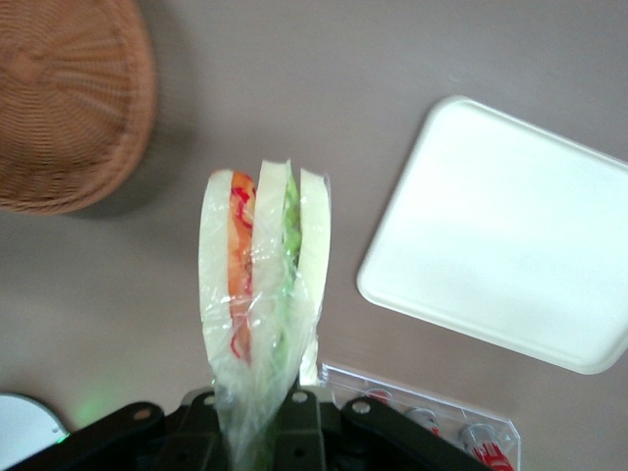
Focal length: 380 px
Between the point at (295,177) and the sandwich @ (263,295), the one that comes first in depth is the sandwich @ (263,295).
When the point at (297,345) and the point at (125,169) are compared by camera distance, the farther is the point at (125,169).
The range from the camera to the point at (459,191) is 44.8 cm.
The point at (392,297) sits 50.2 cm from the camera.
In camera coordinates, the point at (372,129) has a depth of 42.8 cm.
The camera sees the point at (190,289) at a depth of 50.7 cm.
